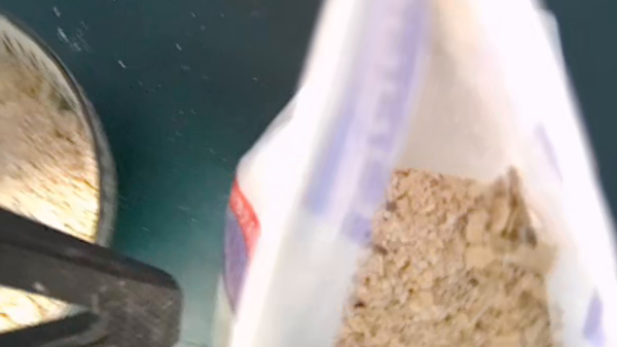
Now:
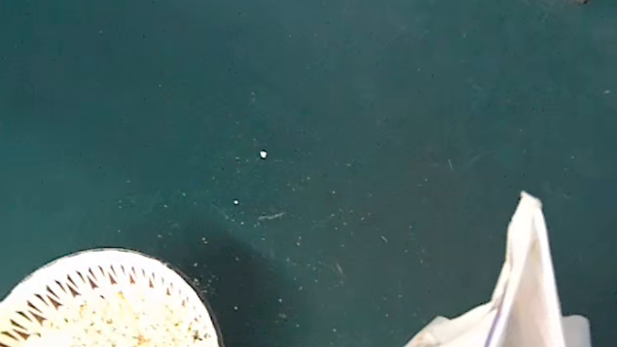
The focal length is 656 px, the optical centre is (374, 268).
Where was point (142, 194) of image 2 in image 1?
out of view
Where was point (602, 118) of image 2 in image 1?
out of view
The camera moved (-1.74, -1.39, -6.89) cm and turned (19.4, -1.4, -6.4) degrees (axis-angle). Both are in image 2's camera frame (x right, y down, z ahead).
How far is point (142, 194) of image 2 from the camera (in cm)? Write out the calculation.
Same point in image 1: out of view, so can't triangulate
Estimated depth ~ 36.9 cm
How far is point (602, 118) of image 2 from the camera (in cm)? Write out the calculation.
Same point in image 1: out of view, so can't triangulate
Estimated depth ~ 37.6 cm
